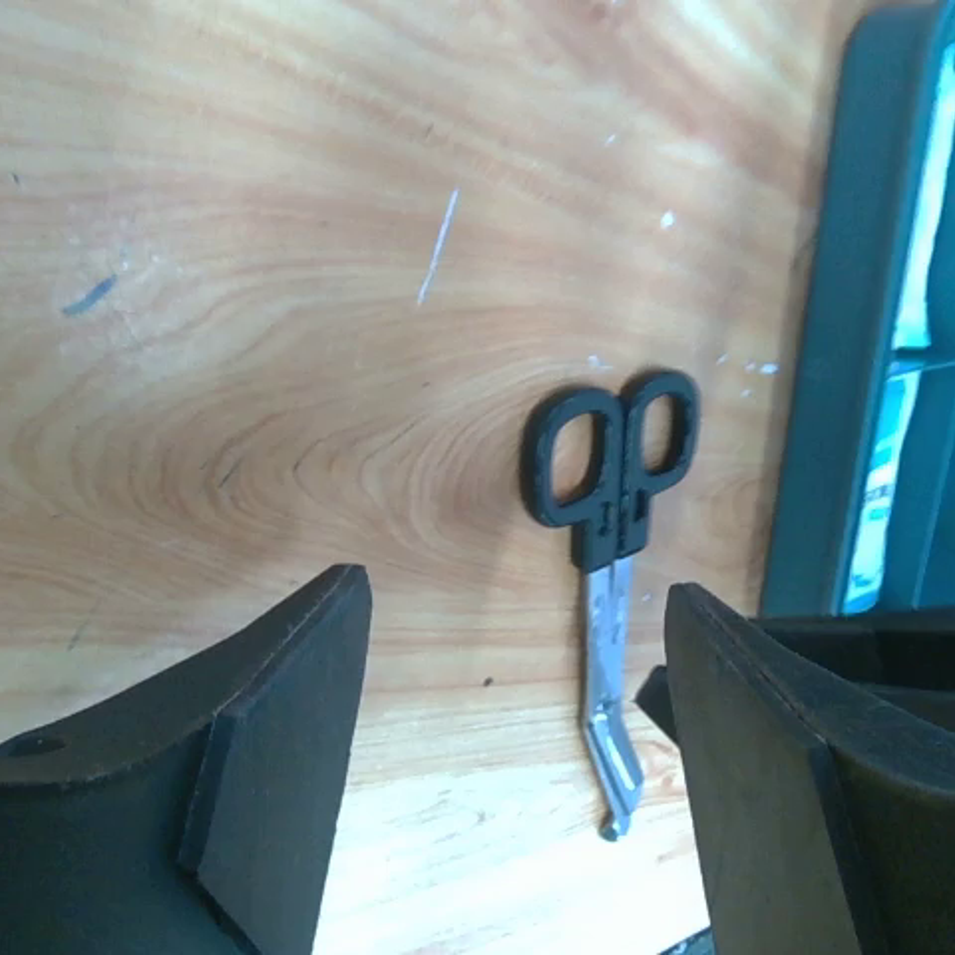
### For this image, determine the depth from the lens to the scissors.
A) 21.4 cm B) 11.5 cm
A

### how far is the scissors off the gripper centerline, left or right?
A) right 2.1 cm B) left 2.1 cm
A

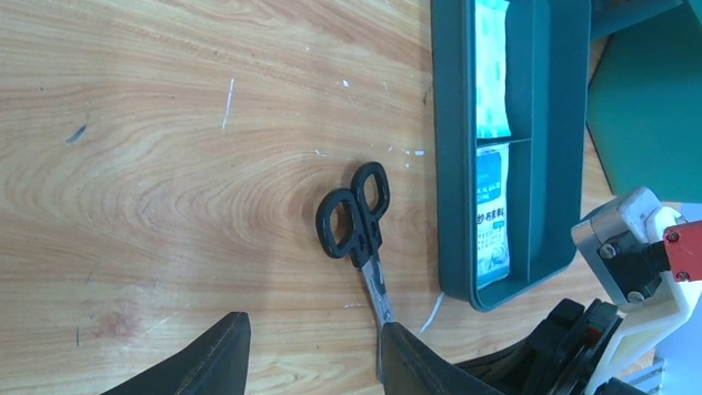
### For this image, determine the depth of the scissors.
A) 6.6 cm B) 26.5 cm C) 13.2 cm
B

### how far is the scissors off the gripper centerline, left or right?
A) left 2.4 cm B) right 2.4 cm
B

